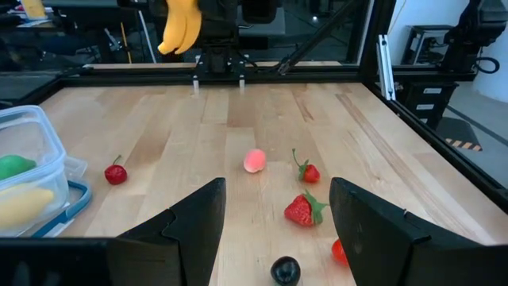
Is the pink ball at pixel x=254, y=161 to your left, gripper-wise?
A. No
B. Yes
B
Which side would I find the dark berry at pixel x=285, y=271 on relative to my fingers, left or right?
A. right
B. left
A
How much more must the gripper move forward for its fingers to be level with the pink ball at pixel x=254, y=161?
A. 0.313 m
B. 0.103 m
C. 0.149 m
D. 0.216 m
D
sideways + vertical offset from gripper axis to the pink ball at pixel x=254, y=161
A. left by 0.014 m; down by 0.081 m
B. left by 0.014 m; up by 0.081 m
A
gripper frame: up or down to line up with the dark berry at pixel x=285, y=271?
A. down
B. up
A
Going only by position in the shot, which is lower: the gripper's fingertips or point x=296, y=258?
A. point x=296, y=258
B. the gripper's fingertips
A
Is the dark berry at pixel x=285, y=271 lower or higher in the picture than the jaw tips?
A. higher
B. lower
B
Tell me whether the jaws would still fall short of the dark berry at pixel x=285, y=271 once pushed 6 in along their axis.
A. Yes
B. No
B
